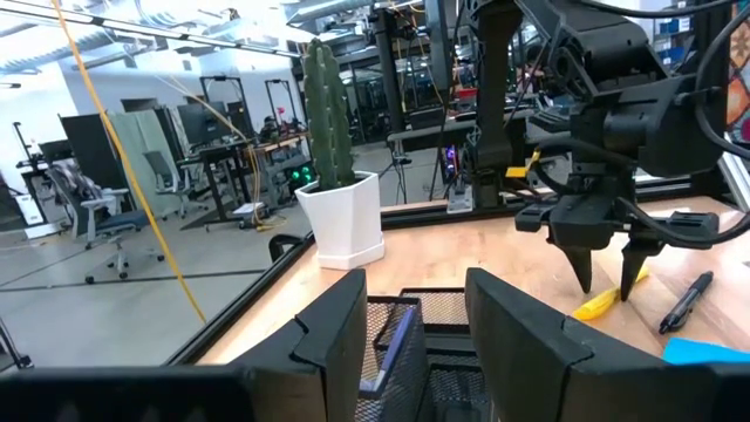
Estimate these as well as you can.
Where do I need to move, side to side and up and down, to be pointing at the yellow pen at (600,304)?
a. left 9.0 inches, down 6.8 inches
b. left 9.0 inches, up 6.8 inches
c. right 9.0 inches, up 6.8 inches
d. right 9.0 inches, down 6.8 inches
-> d
Is the black pen at (675,318) on the left or right of the gripper as seen in the photo?
a. right
b. left
-> a
Along the gripper's forward direction, how far do the fingertips have left to the black pen at (675,318)?
a. 51.3 inches
b. 15.1 inches
c. 27.9 inches
d. 8.2 inches
-> d
How far ahead of your fingertips is the yellow pen at (600,304), counting only the way the gripper faces?
a. 5.1 inches
b. 37.1 inches
c. 19.2 inches
d. 9.9 inches
-> d
